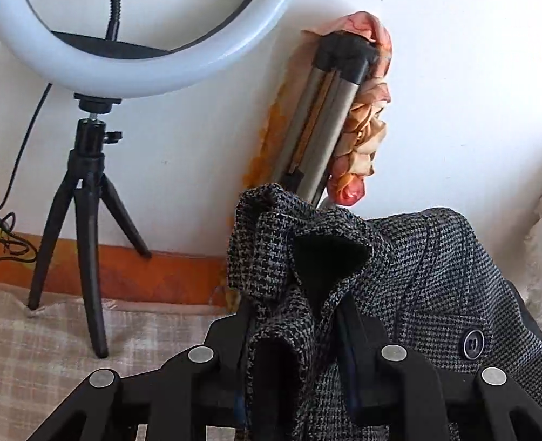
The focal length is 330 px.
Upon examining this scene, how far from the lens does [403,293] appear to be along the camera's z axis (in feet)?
0.456

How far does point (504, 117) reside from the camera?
36.8cm

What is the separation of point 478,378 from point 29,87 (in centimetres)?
36.4

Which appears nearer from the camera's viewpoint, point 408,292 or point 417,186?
point 408,292

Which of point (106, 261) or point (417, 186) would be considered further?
point (417, 186)

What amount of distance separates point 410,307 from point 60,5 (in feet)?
1.061

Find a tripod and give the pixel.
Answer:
(87, 202)

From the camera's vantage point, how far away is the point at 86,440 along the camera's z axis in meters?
0.050

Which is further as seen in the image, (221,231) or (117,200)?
(221,231)

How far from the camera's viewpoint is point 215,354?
0.082 metres

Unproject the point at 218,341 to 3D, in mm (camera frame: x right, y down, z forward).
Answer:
(-15, 35, 90)

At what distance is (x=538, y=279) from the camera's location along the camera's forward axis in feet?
1.565

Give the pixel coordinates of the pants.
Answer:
(412,305)

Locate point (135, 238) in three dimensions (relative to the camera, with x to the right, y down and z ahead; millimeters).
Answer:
(-146, 20, 338)

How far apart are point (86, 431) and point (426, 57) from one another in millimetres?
388

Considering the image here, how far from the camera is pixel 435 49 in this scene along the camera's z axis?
29.2 cm

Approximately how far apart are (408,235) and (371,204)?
290 mm

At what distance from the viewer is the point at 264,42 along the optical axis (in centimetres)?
26.2

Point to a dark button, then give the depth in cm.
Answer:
(472,343), 13.0 cm

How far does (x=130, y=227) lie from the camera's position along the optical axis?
0.319 meters
